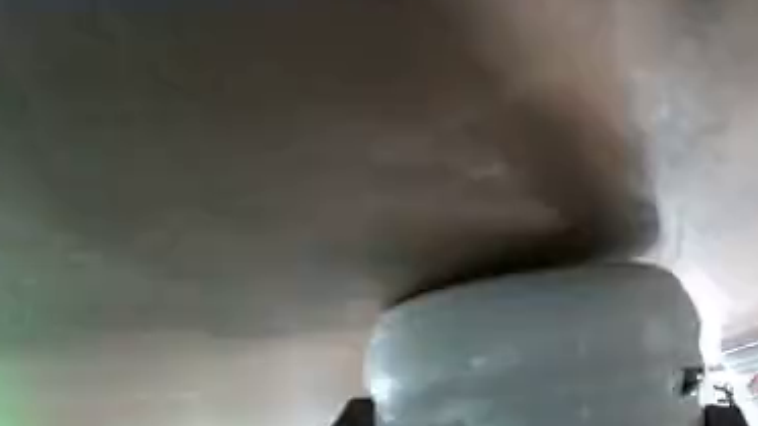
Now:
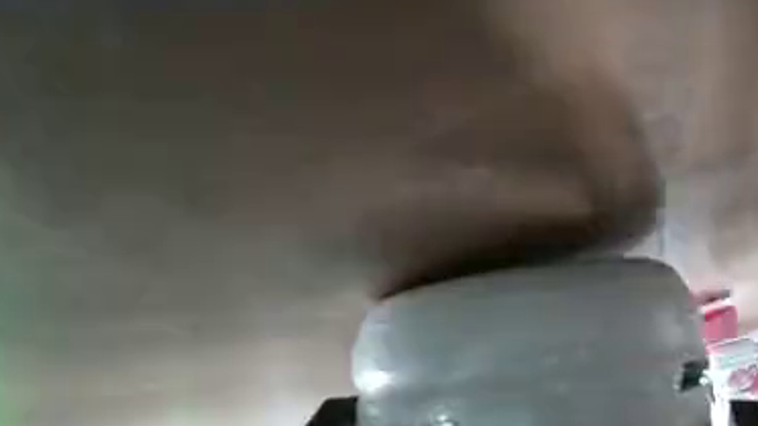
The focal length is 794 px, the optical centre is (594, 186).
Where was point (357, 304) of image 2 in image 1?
[367, 313]
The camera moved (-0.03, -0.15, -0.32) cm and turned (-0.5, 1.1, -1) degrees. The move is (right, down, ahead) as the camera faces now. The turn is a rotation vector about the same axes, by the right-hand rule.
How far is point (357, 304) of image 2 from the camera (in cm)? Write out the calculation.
Same point in image 1: (367, 313)
Lens distortion: small
Corrected for the turn = (367, 313) rotated by (0.5, -1.1, 1) degrees = (349, 302)
Disparity in x = 349 − 357 = -8 px, too small to triangulate
Depth by eye ≈ 15.9 cm
